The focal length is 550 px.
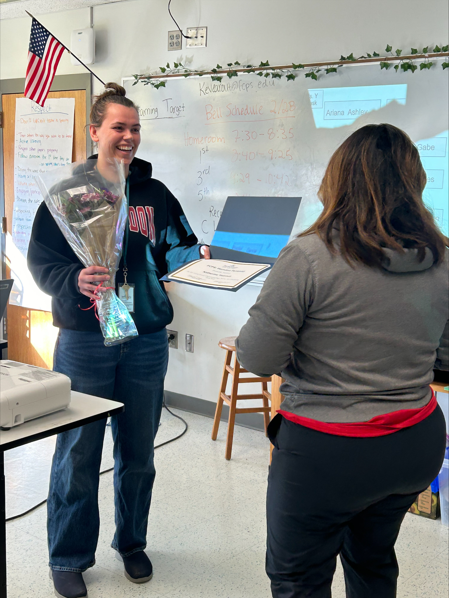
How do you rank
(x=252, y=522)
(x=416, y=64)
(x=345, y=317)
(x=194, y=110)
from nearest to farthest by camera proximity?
(x=345, y=317) < (x=252, y=522) < (x=416, y=64) < (x=194, y=110)

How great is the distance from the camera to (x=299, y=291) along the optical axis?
111cm

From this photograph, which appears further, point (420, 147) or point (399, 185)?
point (420, 147)

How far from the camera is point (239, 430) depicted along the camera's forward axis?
364cm

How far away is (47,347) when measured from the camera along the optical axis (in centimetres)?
453

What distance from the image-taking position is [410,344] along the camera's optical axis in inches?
45.4

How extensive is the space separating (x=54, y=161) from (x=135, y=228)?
2.76m

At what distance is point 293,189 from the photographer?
3.37 meters

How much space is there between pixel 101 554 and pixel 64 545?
12.9 inches

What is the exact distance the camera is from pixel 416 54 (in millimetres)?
2916

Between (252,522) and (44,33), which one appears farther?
(44,33)

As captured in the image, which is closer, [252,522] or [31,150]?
[252,522]

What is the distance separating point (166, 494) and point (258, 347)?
1801mm

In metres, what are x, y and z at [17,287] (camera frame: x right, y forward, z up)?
(-1.72, 4.62, 0.10)

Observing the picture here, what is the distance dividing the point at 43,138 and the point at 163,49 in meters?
1.25

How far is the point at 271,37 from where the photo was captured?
334cm

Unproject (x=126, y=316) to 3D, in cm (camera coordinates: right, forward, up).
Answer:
(-30, 173, -6)

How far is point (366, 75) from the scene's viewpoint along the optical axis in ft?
10.1

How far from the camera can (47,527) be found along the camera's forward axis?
6.23 ft

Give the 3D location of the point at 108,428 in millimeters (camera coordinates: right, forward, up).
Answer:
(-751, 3598, -842)

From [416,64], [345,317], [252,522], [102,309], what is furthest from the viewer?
[416,64]

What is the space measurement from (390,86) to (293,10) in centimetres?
77

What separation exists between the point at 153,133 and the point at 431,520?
292 cm
